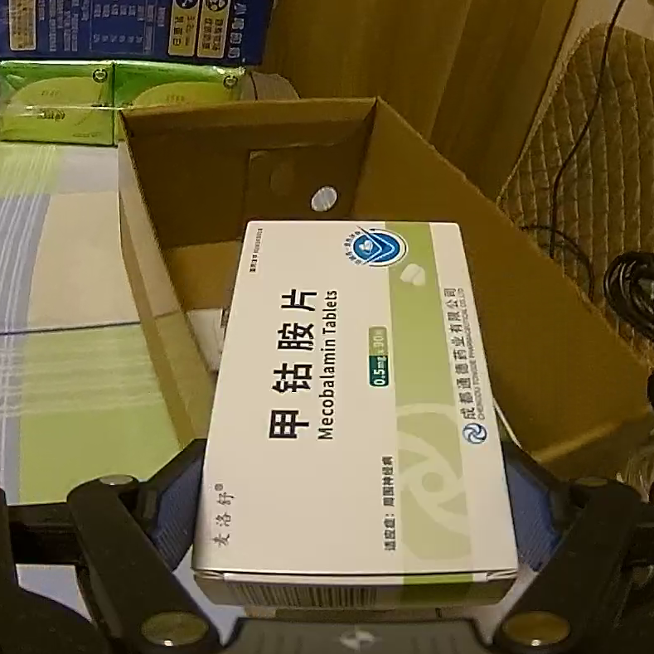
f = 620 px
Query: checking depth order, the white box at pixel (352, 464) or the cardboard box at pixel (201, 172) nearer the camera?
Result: The white box, it seems.
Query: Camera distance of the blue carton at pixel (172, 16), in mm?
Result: About 515 mm from the camera.
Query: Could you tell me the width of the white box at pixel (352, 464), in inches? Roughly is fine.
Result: My estimate is 3 in.
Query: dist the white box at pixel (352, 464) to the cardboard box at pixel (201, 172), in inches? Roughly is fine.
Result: That's roughly 15 in.
